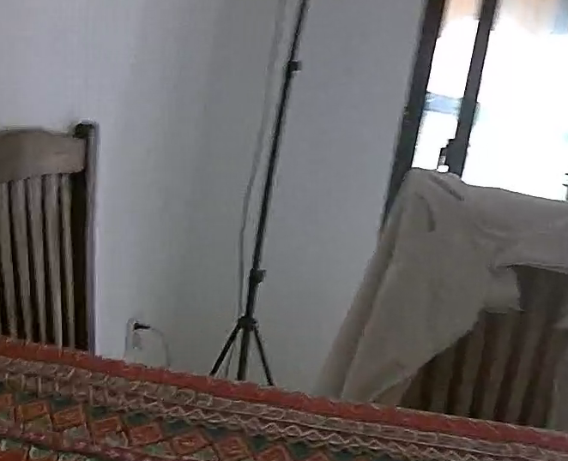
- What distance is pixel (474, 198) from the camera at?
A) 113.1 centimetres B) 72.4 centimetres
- A
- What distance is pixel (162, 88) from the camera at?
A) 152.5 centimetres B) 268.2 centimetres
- A
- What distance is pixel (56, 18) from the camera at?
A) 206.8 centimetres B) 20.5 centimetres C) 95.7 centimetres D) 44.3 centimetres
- C
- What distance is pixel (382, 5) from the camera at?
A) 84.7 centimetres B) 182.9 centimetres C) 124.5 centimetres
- B
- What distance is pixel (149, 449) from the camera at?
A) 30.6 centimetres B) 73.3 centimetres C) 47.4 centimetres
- C
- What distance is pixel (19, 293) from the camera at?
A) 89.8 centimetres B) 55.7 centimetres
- A
